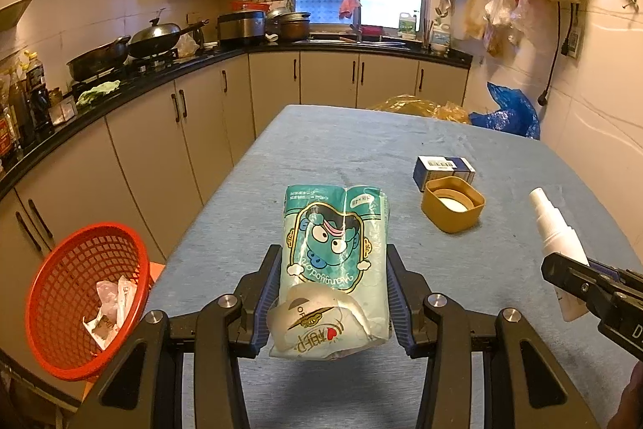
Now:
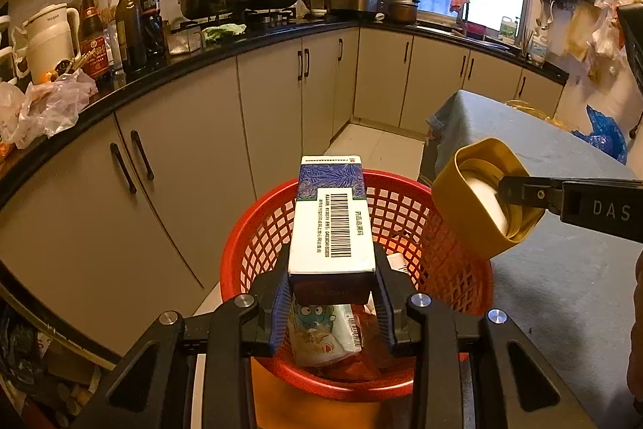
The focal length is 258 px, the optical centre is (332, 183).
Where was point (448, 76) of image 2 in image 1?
[342, 85]
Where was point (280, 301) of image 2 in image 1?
on the gripper
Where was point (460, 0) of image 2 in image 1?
[349, 5]
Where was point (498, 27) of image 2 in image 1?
[397, 25]
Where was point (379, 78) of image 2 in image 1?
[273, 101]
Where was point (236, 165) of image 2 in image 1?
[124, 213]
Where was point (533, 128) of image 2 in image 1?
[365, 127]
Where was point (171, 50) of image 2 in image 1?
[53, 121]
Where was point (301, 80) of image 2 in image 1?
[180, 121]
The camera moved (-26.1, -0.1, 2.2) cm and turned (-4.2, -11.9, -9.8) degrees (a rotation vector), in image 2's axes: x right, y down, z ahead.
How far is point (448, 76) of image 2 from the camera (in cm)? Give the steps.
In image 1: (342, 85)
Lens distortion: too large to triangulate
Estimated depth ≈ 141.1 cm
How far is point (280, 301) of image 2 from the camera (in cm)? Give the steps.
In image 1: it moves with the camera, so can't triangulate
Estimated depth ≈ 7.8 cm
